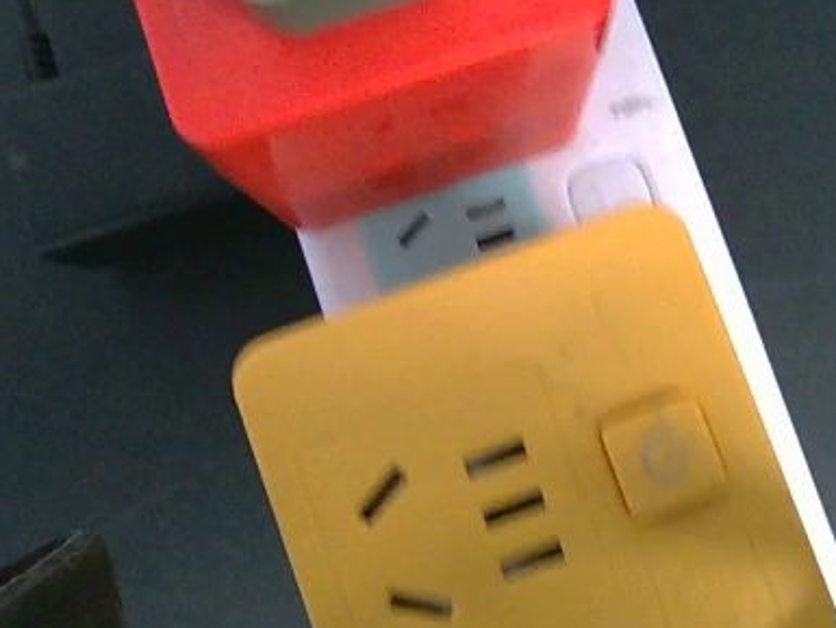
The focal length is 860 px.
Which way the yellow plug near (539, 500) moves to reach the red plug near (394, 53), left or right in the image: left.
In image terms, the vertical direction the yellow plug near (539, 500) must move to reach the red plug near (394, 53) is up.
